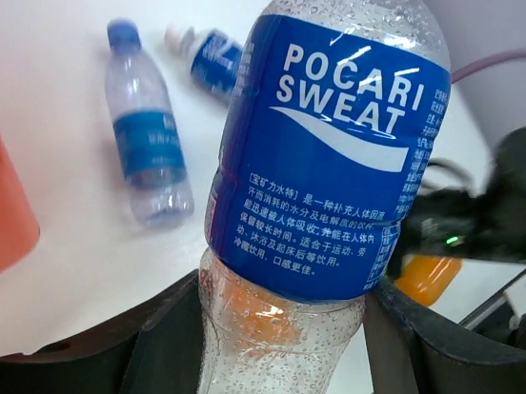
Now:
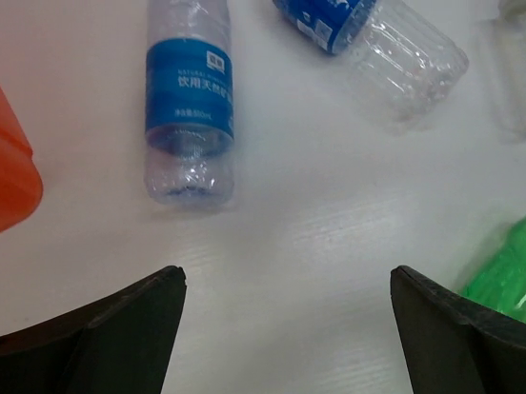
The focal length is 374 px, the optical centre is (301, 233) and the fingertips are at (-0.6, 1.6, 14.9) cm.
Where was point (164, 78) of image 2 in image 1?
[137, 138]
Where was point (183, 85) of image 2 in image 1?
[153, 142]
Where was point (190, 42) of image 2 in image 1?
[150, 111]
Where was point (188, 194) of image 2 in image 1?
[162, 215]
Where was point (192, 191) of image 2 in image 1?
[165, 213]
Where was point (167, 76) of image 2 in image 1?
[140, 137]
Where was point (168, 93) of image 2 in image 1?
[143, 148]
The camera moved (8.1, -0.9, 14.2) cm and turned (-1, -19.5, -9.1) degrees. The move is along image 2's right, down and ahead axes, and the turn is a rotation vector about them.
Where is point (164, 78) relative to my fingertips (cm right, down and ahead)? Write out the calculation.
Same point in image 1: (137, 138)
Lens distortion: small
With the camera's turn undone = (137, 138) rotated by (1, 19.5, 9.1) degrees = (289, 125)
Shift in x = 289 - 164 = 125 px
Pixels from centre = 289 - 301 = -12 px
Depth = (focal length × move right - pixels from centre × move ahead) / shift = (374 × 8.1 - (-12) × 14.2) / 125 = (3029.4 - (-170.4)) / 125 = 3199.8 / 125 = 25.6 cm
Right of the camera ≈ -9.5 cm
Down from the camera ≈ -10.8 cm
From the fingertips = (right, down, depth) - fingertips = (-9.5, -10.8, 25.6) - (-0.6, 1.6, 14.9) = (-8.9, -12.4, 10.7) cm
Between the fingers? no
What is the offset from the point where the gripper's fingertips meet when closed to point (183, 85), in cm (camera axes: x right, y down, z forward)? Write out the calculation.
Same point in image 1: (153, 142)
Lens distortion: small
With the camera's turn undone = (153, 142) rotated by (1, 19.5, 9.1) degrees = (302, 130)
Shift in x = 302 - 183 = 119 px
Pixels from centre = 302 - 301 = 1 px
Depth = (focal length × move right - pixels from centre × move ahead) / shift = (374 × 8.1 - 1 × 14.2) / 119 = (3029.4 - 14.2) / 119 = 3015.2 / 119 = 25.3 cm
Right of the camera ≈ -8.1 cm
Down from the camera ≈ -10.2 cm
From the fingertips = (right, down, depth) - fingertips = (-8.1, -10.2, 25.3) - (-0.6, 1.6, 14.9) = (-7.5, -11.8, 10.4) cm
Between the fingers? no
